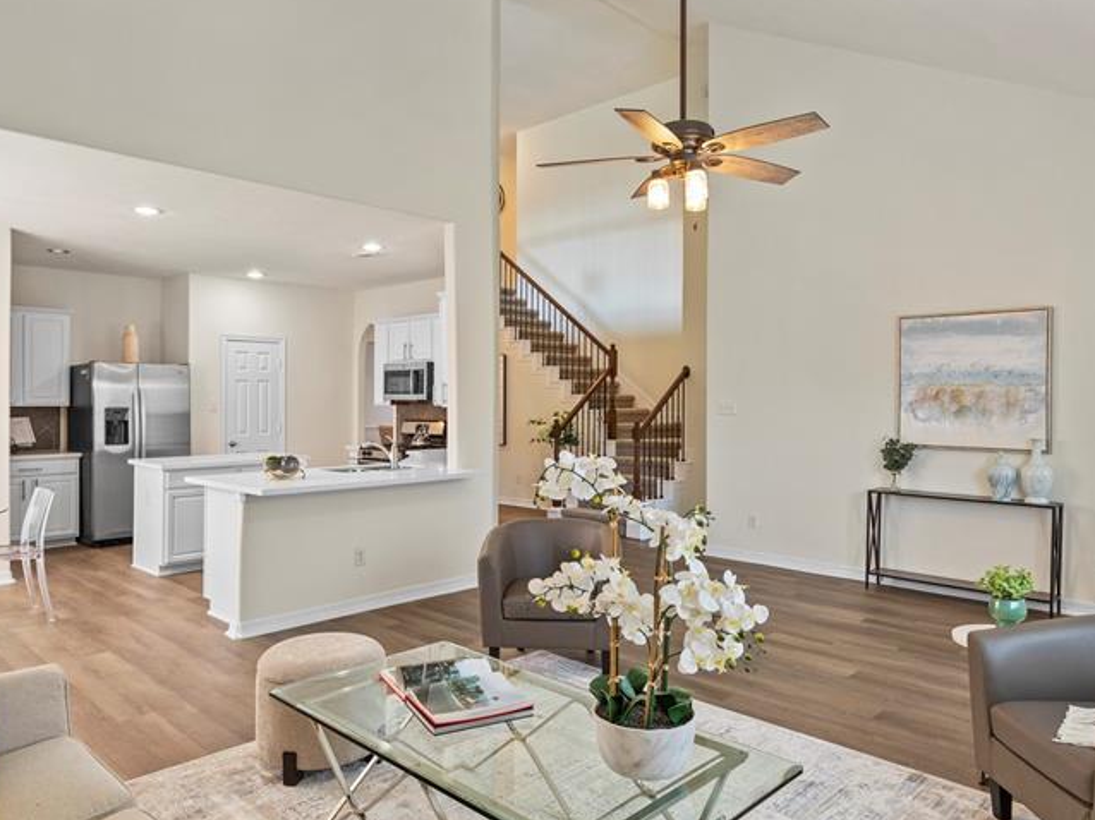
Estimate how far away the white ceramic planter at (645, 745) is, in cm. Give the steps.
Endpoints: (597, 744), (694, 748)
Physical size ≈ 24.8 cm
Size in the image = √((694 - 597)² + (748 - 744)²) = 97 px
Focal length ≈ 810 px
Distance from the camera = focal length × physical size / size in the image = 810 × 24.8 / 97 = 207.1 cm
